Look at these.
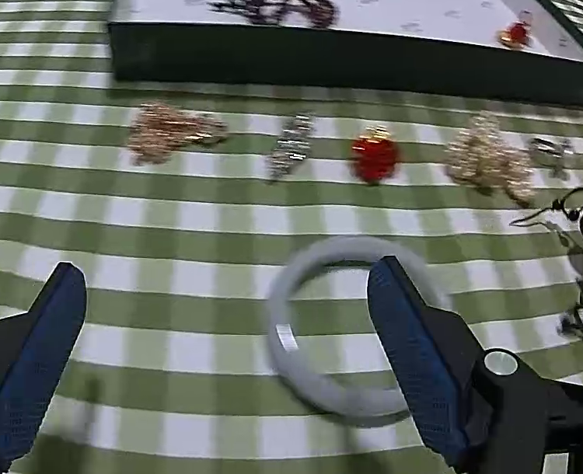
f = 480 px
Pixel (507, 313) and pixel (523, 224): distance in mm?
About 54 mm.

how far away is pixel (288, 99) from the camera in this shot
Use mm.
About 240 mm.

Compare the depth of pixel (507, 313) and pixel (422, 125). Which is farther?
Pixel (422, 125).

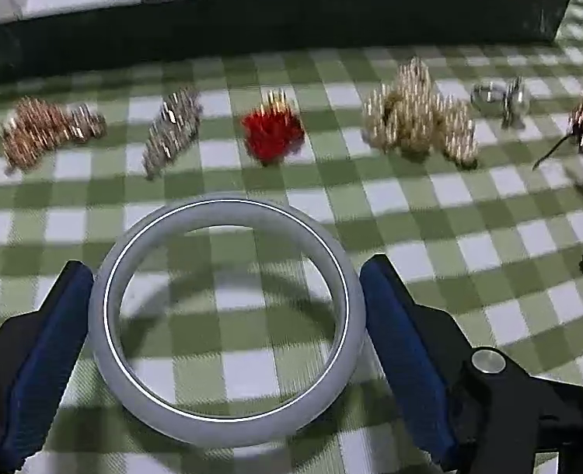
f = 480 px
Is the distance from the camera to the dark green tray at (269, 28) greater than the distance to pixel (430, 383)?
Yes.

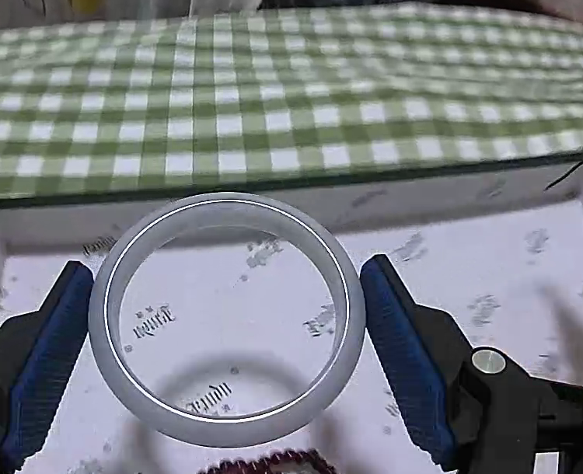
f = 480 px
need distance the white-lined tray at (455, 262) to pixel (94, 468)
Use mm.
About 186 mm.

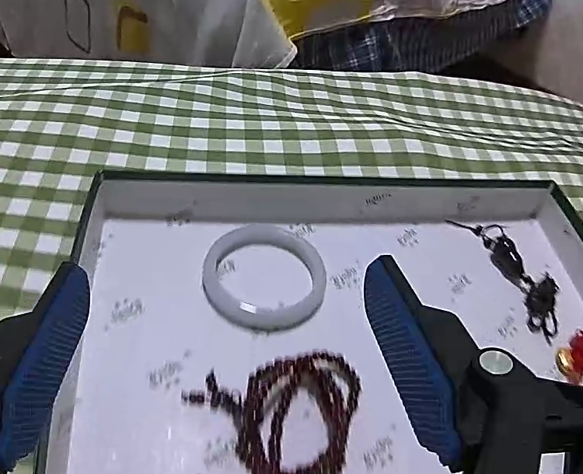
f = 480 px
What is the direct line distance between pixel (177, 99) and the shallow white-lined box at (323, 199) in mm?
About 179 mm.

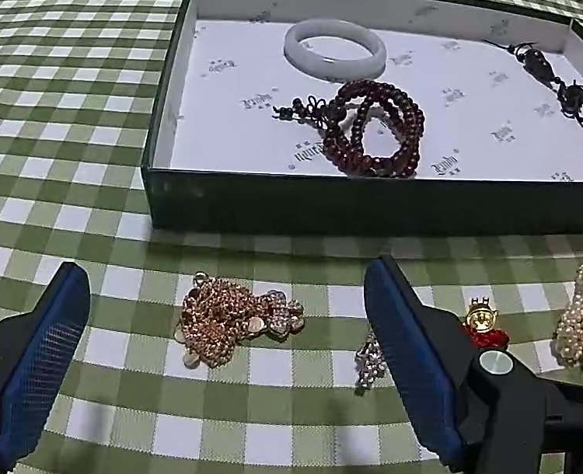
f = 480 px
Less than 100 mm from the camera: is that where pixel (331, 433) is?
No.

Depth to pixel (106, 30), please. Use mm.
About 302 mm.

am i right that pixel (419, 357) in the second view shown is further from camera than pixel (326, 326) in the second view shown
No.

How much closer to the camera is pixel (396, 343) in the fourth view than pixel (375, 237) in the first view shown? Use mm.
94 mm.

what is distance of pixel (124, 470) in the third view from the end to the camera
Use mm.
About 158 mm.

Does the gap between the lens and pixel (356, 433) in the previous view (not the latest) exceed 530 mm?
No.

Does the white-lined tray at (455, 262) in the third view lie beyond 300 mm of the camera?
No.

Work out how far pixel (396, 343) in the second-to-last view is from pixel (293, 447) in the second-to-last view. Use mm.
About 134 mm.

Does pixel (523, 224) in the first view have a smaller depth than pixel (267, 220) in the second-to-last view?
Yes.

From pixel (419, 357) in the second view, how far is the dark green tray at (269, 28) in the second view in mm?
About 171 mm.

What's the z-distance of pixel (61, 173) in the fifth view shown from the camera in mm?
About 208 mm.

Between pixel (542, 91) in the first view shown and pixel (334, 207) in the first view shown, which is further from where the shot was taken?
Pixel (542, 91) in the first view shown.

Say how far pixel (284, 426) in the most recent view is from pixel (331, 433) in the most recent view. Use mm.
About 16 mm.

